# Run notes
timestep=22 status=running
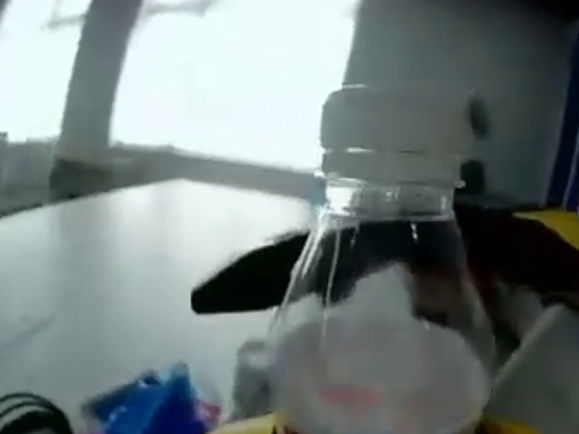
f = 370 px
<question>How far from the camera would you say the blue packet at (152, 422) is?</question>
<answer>Roughly 0.25 metres</answer>
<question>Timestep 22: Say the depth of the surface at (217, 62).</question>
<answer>Roughly 2.37 metres</answer>
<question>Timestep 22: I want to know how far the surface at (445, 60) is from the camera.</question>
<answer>Roughly 2.08 metres</answer>
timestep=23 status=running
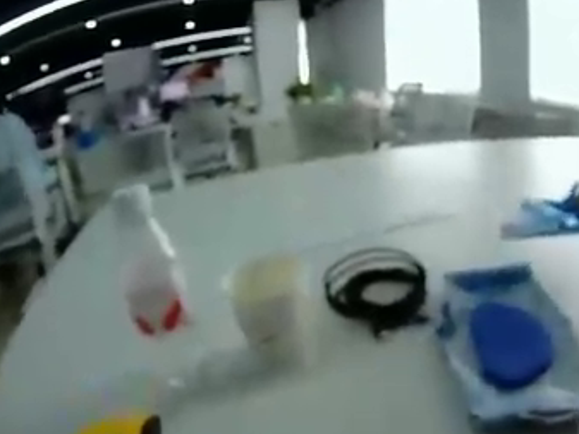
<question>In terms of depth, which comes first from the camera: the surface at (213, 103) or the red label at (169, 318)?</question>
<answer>The red label at (169, 318)</answer>
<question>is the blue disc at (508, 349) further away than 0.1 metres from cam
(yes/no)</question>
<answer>Yes</answer>
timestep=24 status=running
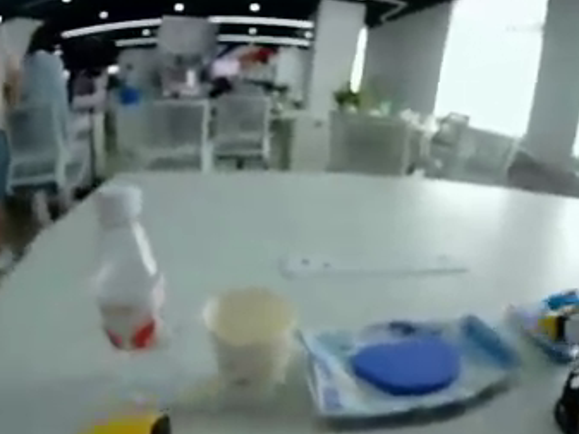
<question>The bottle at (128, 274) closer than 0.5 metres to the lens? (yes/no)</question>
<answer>Yes</answer>
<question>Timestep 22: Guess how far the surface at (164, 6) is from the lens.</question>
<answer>Roughly 2.38 metres</answer>
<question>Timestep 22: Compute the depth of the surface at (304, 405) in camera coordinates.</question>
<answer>Roughly 0.07 metres</answer>
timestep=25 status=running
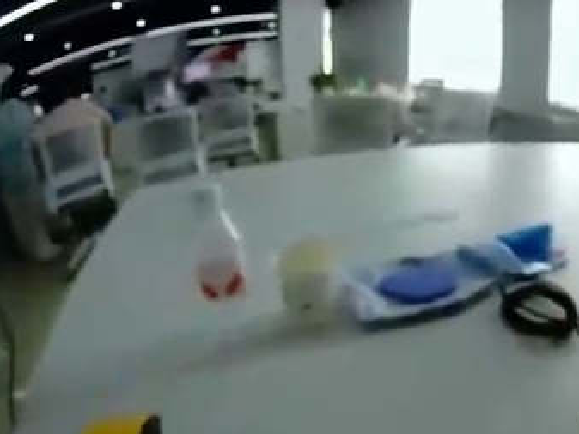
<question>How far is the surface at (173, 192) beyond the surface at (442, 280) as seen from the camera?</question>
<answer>Roughly 0.56 metres</answer>
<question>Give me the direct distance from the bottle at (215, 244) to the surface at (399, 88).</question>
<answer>Roughly 3.66 metres</answer>
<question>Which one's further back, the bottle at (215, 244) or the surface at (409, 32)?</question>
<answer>The surface at (409, 32)</answer>
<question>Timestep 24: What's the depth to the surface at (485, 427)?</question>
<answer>Roughly 0.24 metres</answer>
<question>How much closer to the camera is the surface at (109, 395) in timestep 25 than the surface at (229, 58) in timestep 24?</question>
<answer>5.55 metres</answer>
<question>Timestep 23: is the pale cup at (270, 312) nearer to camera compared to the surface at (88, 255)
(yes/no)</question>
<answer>Yes</answer>
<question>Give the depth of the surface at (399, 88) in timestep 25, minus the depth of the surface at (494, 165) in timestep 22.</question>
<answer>1.43 metres</answer>
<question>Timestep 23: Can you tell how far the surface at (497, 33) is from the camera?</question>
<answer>Roughly 2.43 metres</answer>
